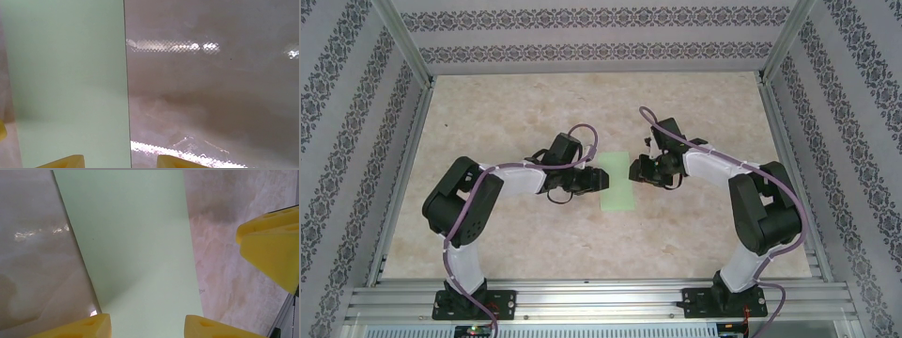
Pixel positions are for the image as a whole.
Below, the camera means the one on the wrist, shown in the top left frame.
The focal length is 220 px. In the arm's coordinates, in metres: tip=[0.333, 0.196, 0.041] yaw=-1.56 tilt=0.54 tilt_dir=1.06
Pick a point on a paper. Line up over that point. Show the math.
Paper: pixel (64, 57)
Where the gripper would land: (148, 135)
Gap right in the picture ≈ -0.056 m
Gap up in the picture ≈ 0.041 m
Picture right, in the arm's axes = (cos(yaw), sin(yaw)) = (cos(-1.56), sin(-1.56)) = (0.011, -1.000)
Picture up, in the arm's axes = (-sin(yaw), cos(yaw)) = (1.000, 0.011)
Move = gap right · picture right + gap up · picture up = -0.056 · (0.011, -1.000) + 0.041 · (1.000, 0.011) = (0.040, 0.056) m
Target = tip + move = (0.333, 0.196) + (0.040, 0.056) = (0.373, 0.252) m
Length of the move = √(0.040² + 0.056²) = 0.069 m
Lined up before the move (within 0.02 m)? 0.069 ≥ 0.02, so no
